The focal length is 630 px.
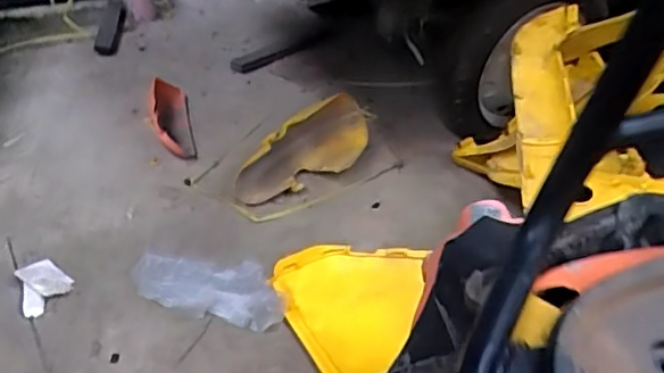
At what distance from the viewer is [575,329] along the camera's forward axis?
0.299m

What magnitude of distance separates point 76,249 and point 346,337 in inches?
21.34

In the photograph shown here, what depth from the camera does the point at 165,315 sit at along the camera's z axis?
41.91 inches

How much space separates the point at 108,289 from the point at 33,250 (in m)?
0.189

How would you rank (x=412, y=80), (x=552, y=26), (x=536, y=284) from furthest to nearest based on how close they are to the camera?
1. (x=412, y=80)
2. (x=552, y=26)
3. (x=536, y=284)

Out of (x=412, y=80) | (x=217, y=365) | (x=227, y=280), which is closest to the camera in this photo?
(x=217, y=365)

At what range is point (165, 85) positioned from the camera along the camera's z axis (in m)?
1.510

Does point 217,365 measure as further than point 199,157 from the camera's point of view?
No

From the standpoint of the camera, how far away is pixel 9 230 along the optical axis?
4.012 feet

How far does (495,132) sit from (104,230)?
941mm

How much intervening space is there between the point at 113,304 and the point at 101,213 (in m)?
0.217

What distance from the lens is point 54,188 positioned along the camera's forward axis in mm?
1306

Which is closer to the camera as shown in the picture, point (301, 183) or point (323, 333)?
point (323, 333)

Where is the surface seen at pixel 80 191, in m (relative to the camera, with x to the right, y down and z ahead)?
(-0.508, 0.010, 1.278)

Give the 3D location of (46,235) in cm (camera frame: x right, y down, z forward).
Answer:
(-54.3, 9.4, 120.3)

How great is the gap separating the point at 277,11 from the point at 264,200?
80.6cm

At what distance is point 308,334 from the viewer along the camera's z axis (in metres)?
1.012

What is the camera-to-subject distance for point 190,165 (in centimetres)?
129.5

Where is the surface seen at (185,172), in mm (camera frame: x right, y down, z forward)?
(-297, -29, 1286)

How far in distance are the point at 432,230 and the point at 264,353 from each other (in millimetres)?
479

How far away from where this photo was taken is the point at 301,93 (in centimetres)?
164.9

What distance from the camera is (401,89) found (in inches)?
64.04
